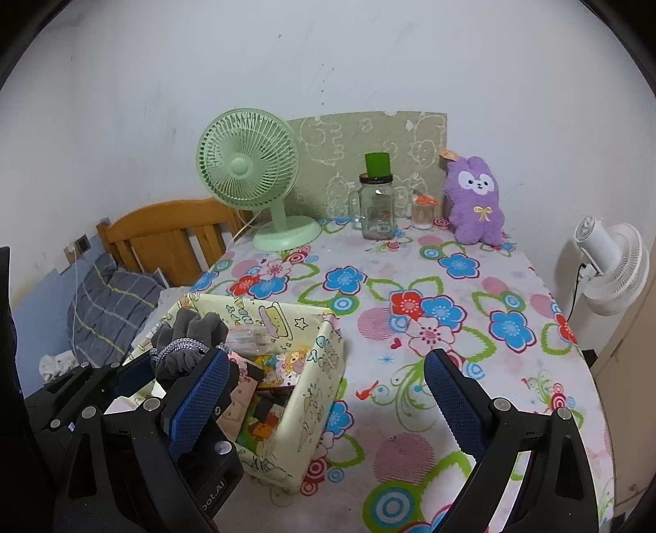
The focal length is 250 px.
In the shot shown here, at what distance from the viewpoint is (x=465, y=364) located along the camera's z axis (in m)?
0.260

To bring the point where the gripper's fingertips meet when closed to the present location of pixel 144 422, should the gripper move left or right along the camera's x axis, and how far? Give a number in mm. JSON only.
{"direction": "left", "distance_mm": 59}

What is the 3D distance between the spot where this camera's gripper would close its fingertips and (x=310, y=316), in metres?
0.112

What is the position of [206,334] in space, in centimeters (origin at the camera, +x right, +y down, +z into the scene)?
(-7.1, 3.2, 13.6)

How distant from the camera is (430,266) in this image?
0.440 m

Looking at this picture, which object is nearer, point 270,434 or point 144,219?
point 270,434

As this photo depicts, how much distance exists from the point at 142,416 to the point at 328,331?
17.0 centimetres

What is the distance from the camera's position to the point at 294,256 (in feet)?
1.751

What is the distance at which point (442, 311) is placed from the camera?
0.341m

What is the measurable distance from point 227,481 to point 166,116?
3.073ft

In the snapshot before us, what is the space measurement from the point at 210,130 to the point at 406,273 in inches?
18.09

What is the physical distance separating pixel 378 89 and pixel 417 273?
44.5 cm

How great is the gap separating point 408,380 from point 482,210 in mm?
404

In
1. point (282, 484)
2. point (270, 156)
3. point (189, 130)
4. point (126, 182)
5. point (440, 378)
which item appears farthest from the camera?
point (126, 182)

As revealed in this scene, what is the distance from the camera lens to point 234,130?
0.381m

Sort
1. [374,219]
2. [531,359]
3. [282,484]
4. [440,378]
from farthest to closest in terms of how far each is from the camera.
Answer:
1. [374,219]
2. [531,359]
3. [282,484]
4. [440,378]

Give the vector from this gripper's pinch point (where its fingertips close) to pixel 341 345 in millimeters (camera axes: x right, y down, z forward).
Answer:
(15, 30, 124)

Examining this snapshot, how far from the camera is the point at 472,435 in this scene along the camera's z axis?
0.062 m

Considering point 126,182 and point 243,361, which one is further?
point 126,182

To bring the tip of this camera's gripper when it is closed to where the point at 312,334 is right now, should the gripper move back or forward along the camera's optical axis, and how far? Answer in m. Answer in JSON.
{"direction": "forward", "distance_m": 0.122}

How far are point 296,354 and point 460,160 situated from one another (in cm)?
56.3

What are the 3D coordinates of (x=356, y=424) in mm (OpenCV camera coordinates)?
(32, 147, 228)

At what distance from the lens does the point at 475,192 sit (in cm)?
45.5

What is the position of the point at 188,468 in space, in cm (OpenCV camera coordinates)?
(-5.0, 6.8, 6.2)

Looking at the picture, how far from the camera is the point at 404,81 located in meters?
0.437

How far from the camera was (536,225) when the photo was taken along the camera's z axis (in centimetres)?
53.9

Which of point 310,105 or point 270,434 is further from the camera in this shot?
point 310,105
